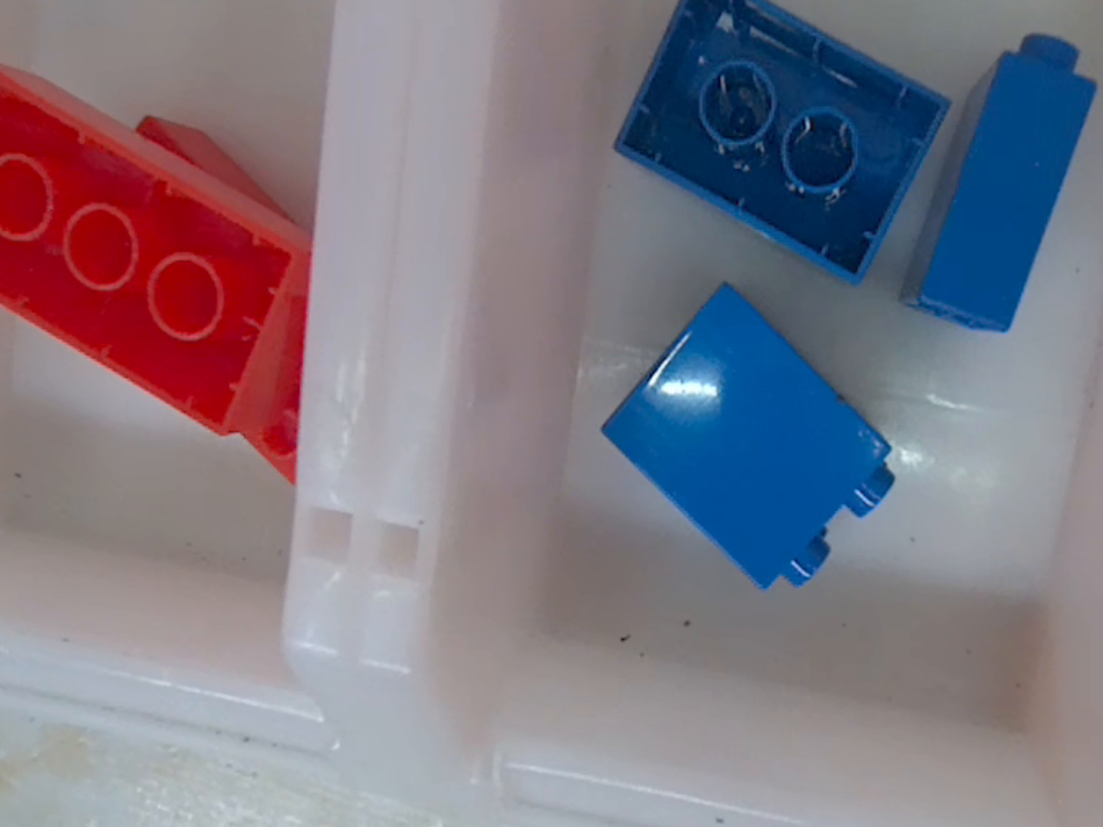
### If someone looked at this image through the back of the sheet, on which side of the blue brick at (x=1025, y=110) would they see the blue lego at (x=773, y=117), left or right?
right

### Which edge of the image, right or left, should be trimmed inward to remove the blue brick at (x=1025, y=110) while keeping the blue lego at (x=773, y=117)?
right

